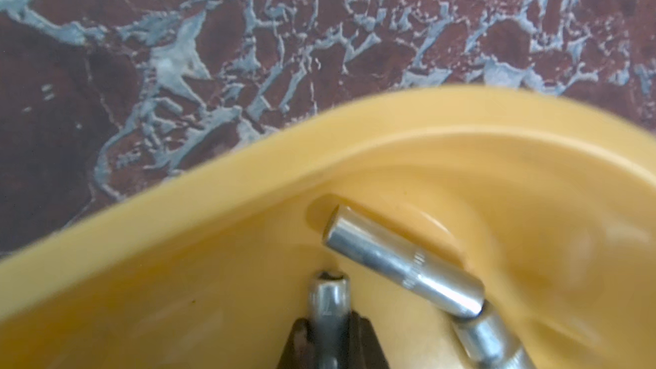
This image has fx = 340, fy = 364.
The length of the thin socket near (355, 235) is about 5 cm.
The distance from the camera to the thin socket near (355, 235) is 9 cm.
